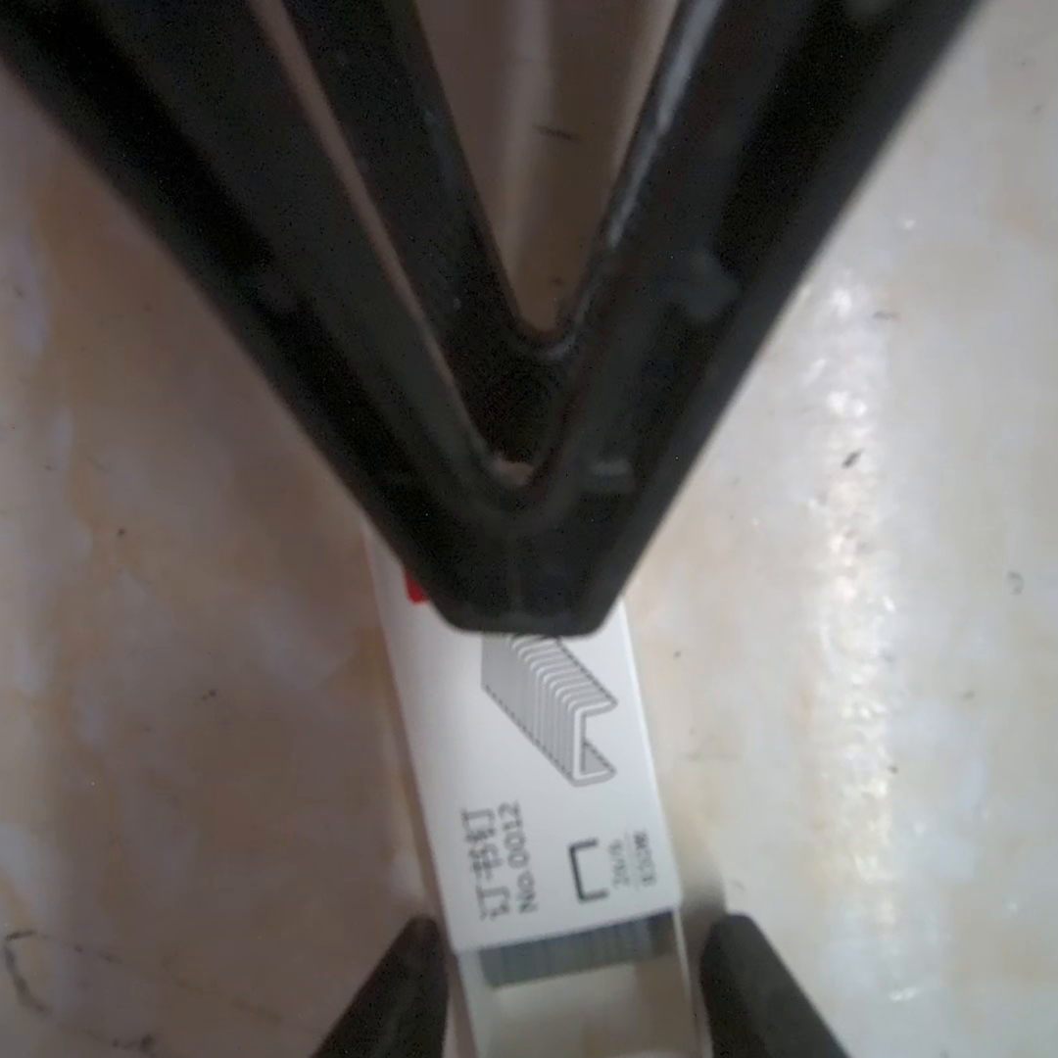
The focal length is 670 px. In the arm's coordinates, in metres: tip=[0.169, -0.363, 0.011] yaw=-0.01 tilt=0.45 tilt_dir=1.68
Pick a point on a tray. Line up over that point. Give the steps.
Tray: at (578, 1057)
Where the gripper would land: (571, 964)
Gap right in the picture ~ 0.001 m
Gap up in the picture ~ -0.011 m
Picture right, in the arm's axes = (cos(yaw), sin(yaw)) = (cos(-0.01), sin(-0.01)) = (1.000, -0.010)
Picture up, in the arm's axes = (-sin(yaw), cos(yaw)) = (0.010, 1.000)
Move = gap right * picture right + gap up * picture up = 0.001 * (1.000, -0.010) + (-0.011) * (0.010, 1.000) = (0.001, -0.011) m
New position = tip + move = (0.169, -0.363) + (0.001, -0.011) = (0.170, -0.374) m
Length of the move = sqrt(0.001**2 + (-0.011)**2) = 0.011 m
Lined up to begin with (within 0.02 m)? 0.011 < 0.02, so yes
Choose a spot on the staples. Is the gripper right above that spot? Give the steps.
Staples: at (570, 953)
Where the gripper would land: (571, 964)
Gap right in the picture ~ 0.000 m
Gap up in the picture ~ 0.002 m
Picture right, in the arm's axes = (cos(yaw), sin(yaw)) = (cos(-0.01), sin(-0.01)) = (1.000, -0.010)
Picture up, in the arm's axes = (-sin(yaw), cos(yaw)) = (0.010, 1.000)
Move = gap right * picture right + gap up * picture up = 0.000 * (1.000, -0.010) + 0.002 * (0.010, 1.000) = (0.000, 0.002) m
New position = tip + move = (0.169, -0.363) + (0.000, 0.002) = (0.169, -0.361) m
Length of the move = sqrt(0.000**2 + 0.002**2) = 0.002 m
Lined up (within 0.02 m)? 0.002 < 0.02, so yes
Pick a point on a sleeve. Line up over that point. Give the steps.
Sleeve: at (527, 774)
Where the gripper would land: (571, 964)
Gap right in the picture ~ -0.005 m
Gap up in the picture ~ 0.028 m
Picture right, in the arm's axes = (cos(yaw), sin(yaw)) = (cos(-0.01), sin(-0.01)) = (1.000, -0.010)
Picture up, in the arm's axes = (-sin(yaw), cos(yaw)) = (0.010, 1.000)
Move = gap right * picture right + gap up * picture up = -0.005 * (1.000, -0.010) + 0.028 * (0.010, 1.000) = (-0.005, 0.028) m
New position = tip + move = (0.169, -0.363) + (-0.005, 0.028) = (0.164, -0.335) m
Length of the move = sqrt((-0.005)**2 + 0.028**2) = 0.028 m
Lined up to begin with (within 0.02 m)? 0.028 >= 0.02, so no
